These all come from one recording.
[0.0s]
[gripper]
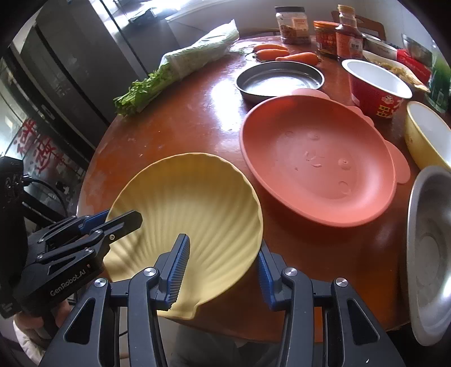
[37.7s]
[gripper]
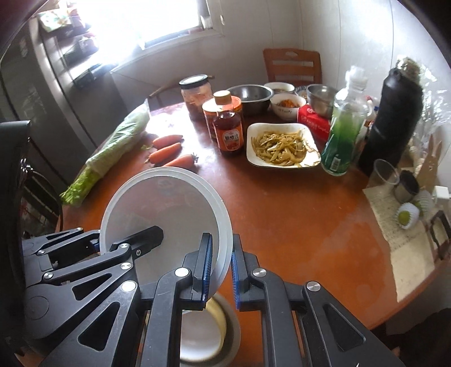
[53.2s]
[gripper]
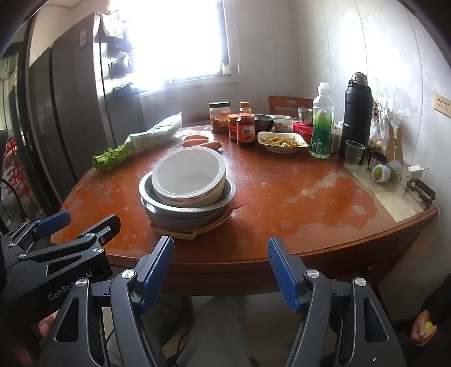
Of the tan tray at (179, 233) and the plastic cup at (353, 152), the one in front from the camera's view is the tan tray.
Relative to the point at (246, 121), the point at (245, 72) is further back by 75.6 cm.
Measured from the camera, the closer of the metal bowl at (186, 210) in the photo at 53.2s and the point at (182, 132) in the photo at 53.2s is the metal bowl at (186, 210) in the photo at 53.2s.
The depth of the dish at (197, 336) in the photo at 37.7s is 19.8 cm.
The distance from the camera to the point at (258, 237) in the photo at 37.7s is 28.5 cm.
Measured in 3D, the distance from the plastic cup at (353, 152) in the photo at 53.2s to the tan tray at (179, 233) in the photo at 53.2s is 48.4 cm.
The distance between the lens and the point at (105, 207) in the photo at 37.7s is 38.7 cm.
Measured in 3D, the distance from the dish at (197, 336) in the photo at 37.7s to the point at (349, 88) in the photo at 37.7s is 46.1 cm.
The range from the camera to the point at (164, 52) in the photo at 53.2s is 119.1 cm.
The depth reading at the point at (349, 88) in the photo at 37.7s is 19.0 cm.
